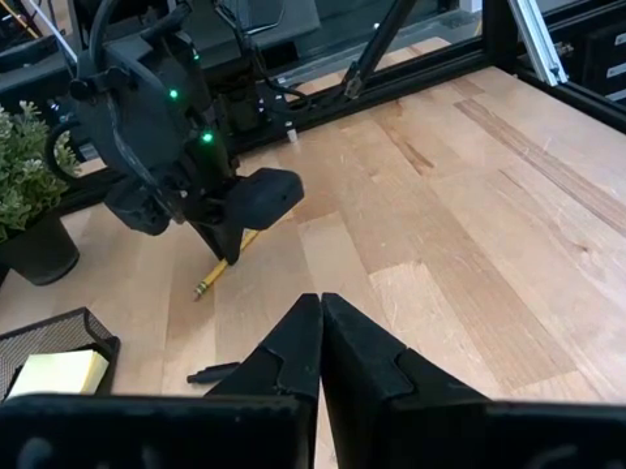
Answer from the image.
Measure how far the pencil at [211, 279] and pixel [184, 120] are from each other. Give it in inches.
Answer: approximately 7.4 inches
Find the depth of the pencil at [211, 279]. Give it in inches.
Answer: approximately 16.3 inches
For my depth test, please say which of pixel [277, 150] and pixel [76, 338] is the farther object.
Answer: pixel [277, 150]
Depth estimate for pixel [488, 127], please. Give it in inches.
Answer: approximately 19.7 inches
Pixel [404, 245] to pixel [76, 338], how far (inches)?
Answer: approximately 12.1 inches
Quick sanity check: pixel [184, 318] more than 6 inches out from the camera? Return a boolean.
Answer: true
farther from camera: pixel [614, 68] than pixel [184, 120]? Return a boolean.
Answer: true
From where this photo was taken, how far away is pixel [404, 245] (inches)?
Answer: approximately 15.3 inches
